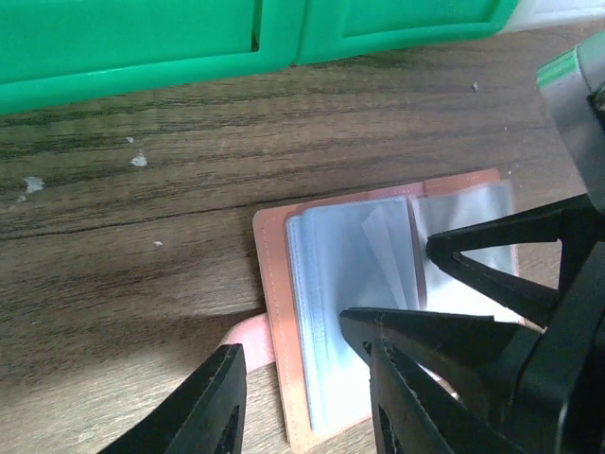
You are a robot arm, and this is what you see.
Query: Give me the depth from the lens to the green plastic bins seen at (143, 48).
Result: Maybe 0.100m.
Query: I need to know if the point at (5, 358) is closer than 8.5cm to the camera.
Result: Nope
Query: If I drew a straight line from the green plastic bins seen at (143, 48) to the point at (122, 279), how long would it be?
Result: About 0.076m apart.
